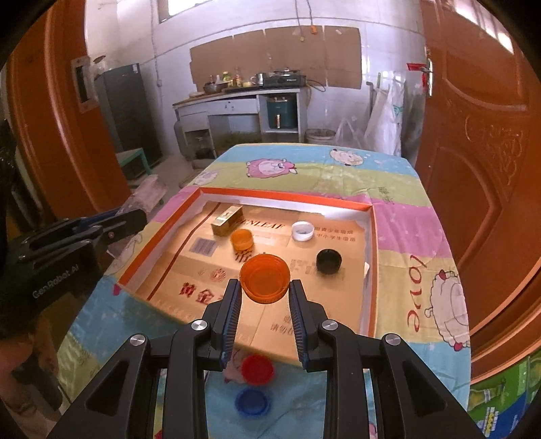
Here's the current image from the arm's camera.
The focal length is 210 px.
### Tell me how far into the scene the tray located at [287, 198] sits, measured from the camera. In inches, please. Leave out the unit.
12.7

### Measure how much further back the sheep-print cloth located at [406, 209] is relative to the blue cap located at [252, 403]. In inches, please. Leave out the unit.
6.9

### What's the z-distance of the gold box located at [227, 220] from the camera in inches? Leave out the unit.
12.0

